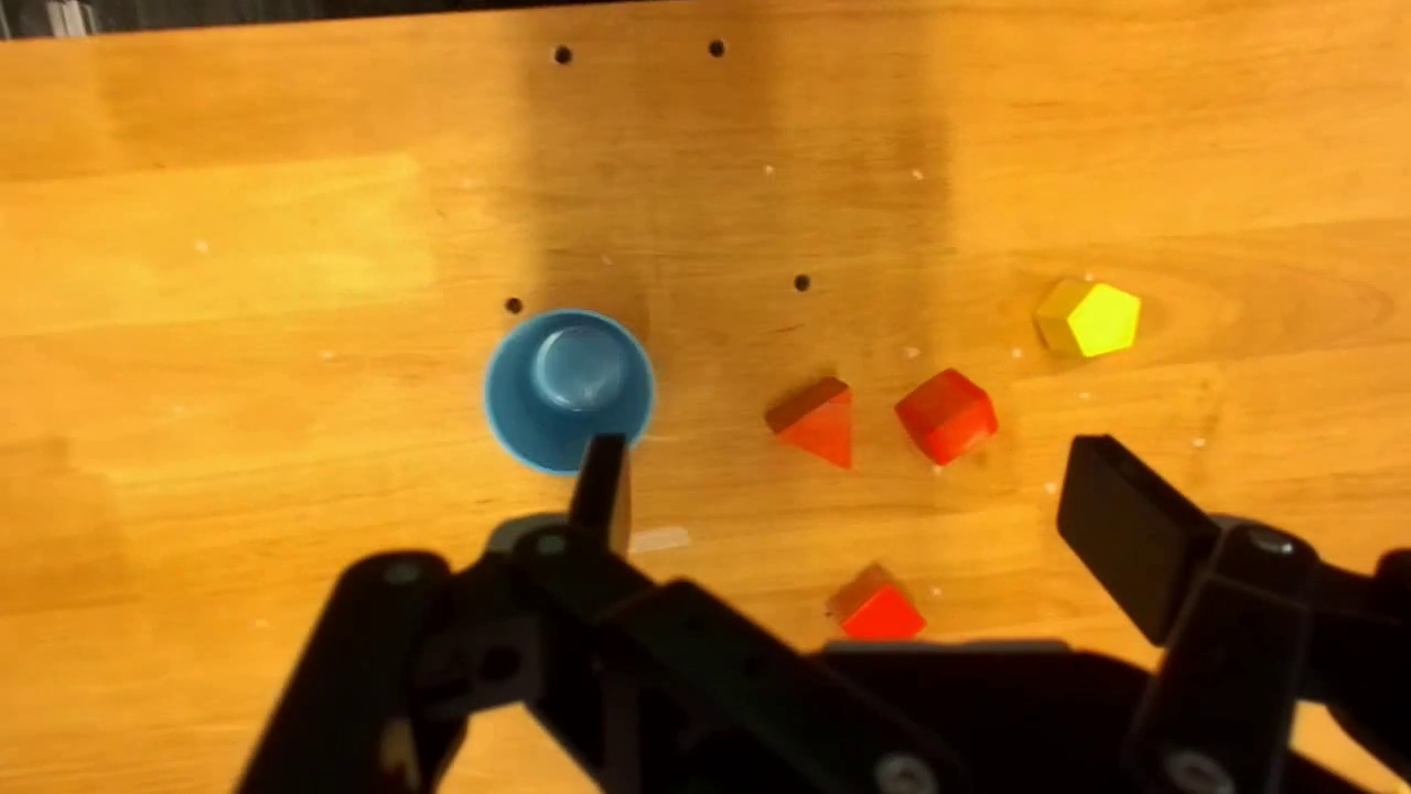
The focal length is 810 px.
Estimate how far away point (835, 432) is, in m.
0.434
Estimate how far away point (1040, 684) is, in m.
0.092
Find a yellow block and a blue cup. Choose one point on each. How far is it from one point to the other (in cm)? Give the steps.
Yellow block: at (1085, 315), depth ≈ 43.8 cm
Blue cup: at (570, 384), depth ≈ 45.9 cm
Offset in the image plane ≈ 28.5 cm
Depth offset = 45.9 - 43.8 = 2.1 cm
Distance = √(offset in the image plane² + depth offset²) = √(28.5² + 2.1²) = 28.6 cm
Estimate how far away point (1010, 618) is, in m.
0.506
